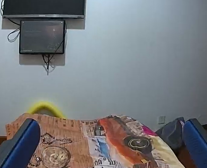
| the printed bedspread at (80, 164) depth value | 70.2 cm. |
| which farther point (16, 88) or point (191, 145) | Point (16, 88). |
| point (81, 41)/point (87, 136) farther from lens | Point (81, 41). |
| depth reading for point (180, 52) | 186.7 cm. |
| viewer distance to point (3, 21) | 140.1 cm. |
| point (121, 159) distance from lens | 79.9 cm. |
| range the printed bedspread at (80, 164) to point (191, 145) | 67.9 cm. |
